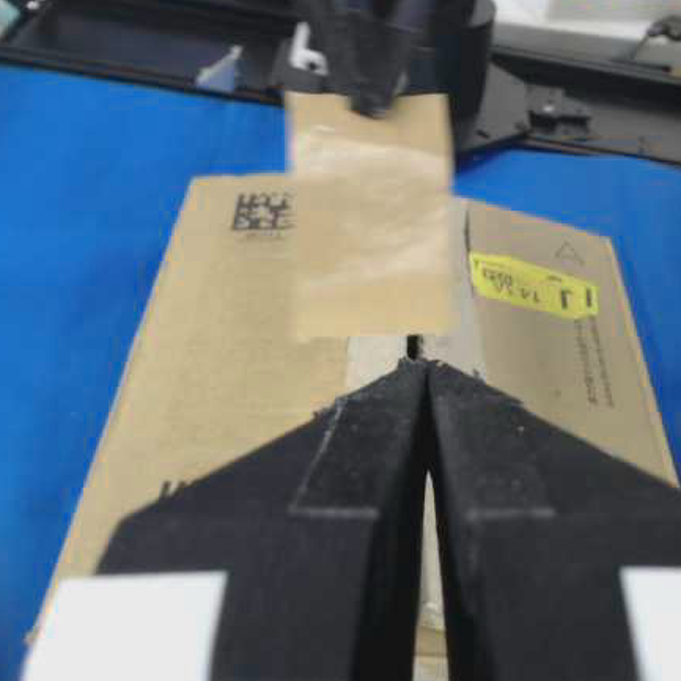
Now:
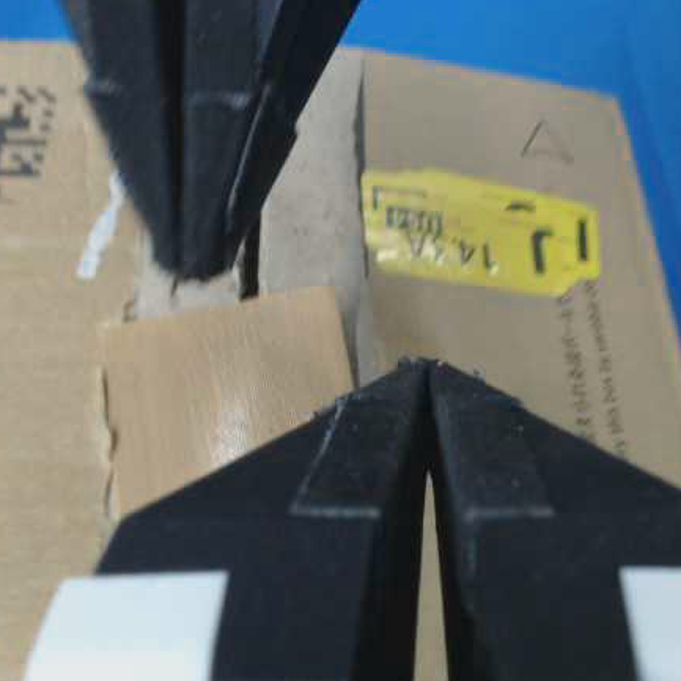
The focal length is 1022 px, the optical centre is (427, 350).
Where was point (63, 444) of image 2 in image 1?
[322, 338]
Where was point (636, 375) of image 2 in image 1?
[617, 359]
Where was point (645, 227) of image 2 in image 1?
[625, 298]
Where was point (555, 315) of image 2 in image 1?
[573, 327]
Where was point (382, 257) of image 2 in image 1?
[481, 289]
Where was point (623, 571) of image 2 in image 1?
on the gripper
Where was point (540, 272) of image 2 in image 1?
[565, 308]
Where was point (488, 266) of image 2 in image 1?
[536, 301]
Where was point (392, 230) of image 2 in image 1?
[485, 279]
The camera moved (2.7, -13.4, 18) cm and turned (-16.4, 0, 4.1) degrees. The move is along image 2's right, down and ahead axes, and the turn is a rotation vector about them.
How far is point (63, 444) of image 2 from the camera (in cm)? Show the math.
In image 1: (322, 338)
Lens distortion: small
With the camera's turn undone = (322, 338) rotated by (16.4, 0, -4.1) degrees = (306, 45)
Disparity in y = 45 - 444 = -399 px
Pixels from centre = 45 - 350 = -305 px
Depth = (focal length * move down - pixels from centre * move ahead) / disparity = (1022 * (-13.4) - (-305) * 18) / (-399) = (-13694.8 - (-5490)) / (-399) = -8204.8 / (-399) = 20.6 cm
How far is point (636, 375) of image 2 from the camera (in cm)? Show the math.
In image 1: (617, 359)
Lens distortion: small
With the camera's turn undone = (617, 359) rotated by (16.4, 0, -4.1) degrees = (614, 45)
Disparity in y = 45 - 375 = -330 px
Pixels from centre = 45 - 350 = -305 px
Depth = (focal length * move down - pixels from centre * move ahead) / disparity = (1022 * (-13.4) - (-305) * 18) / (-330) = (-13694.8 - (-5490)) / (-330) = -8204.8 / (-330) = 24.9 cm
